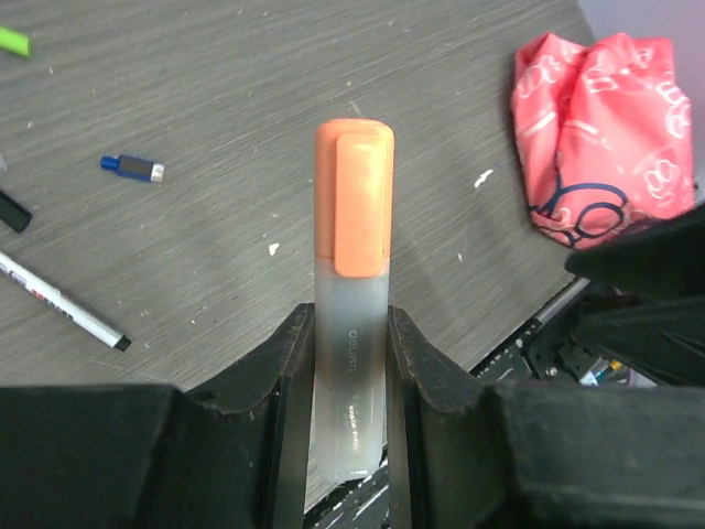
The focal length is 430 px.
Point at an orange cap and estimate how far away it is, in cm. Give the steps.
Location: (354, 148)
Edges: (354, 119), (354, 277)
Size in pixels = 277 - 119 = 158 px
True size ≈ 4.5 cm
Distance from the camera = focal length × true size / size in pixels = 430 × 4.5 / 158 = 12.2 cm
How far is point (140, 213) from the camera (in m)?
0.311
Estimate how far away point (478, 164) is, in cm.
44.7
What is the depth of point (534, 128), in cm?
44.6
